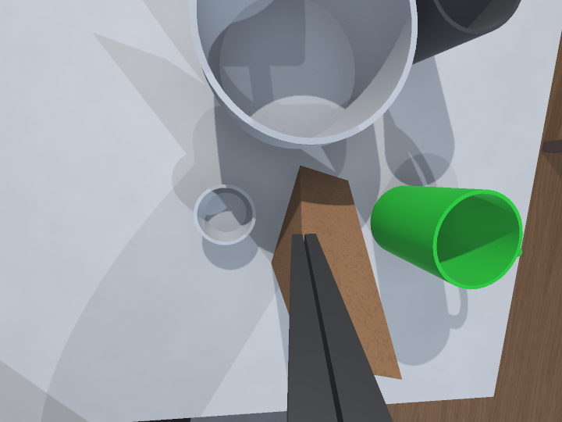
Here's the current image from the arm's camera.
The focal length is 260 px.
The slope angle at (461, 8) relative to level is 82°.
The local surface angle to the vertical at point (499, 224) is 0°.
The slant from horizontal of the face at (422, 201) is 90°.
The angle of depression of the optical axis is 79°.
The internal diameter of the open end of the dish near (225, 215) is 2 in.
